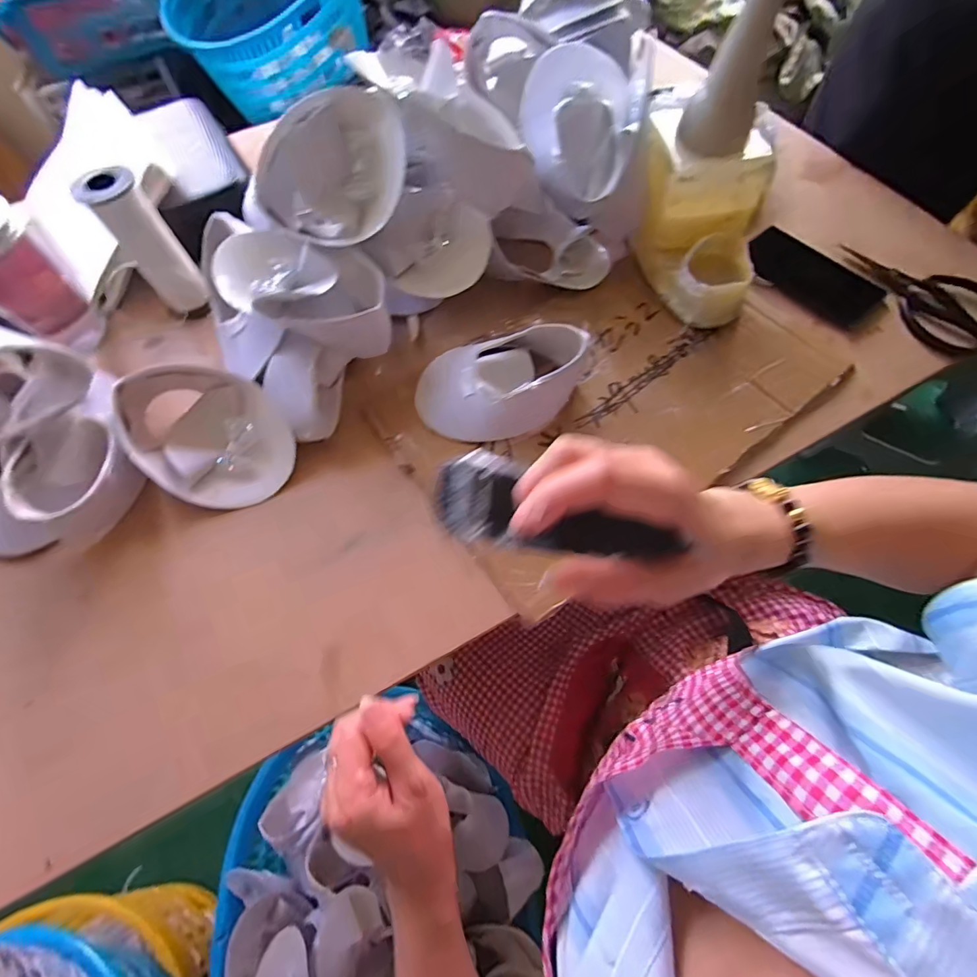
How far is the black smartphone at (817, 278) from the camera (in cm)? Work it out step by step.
Opposite edges: (749, 243), (870, 314)
Actual span parallel to the image plane ≈ 16.1 cm
Apparent span = sqrt((870 - 749)^2 + (314 - 243)^2) = 140 px
Focal length ≈ 460 px
Distance from the camera = focal length * actual span / apparent span = 460 * 16.1 / 140 = 52.9 cm
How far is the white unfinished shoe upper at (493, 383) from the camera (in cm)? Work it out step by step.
Opposite edges: (415, 407), (591, 356)
Actual span parallel to the image plane ≈ 17.7 cm
Apparent span = sqrt((591 - 415)^2 + (407 - 356)^2) = 183 px
Distance from the camera = focal length * actual span / apparent span = 460 * 17.7 / 183 = 44.5 cm
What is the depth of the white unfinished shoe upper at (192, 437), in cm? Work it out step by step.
Opposite edges: (118, 436), (294, 436)
Actual span parallel to the image plane ≈ 16.6 cm
Apparent span = 294 - 118 = 176 px
Distance from the camera = focal length * actual span / apparent span = 460 * 16.6 / 176 = 43.4 cm
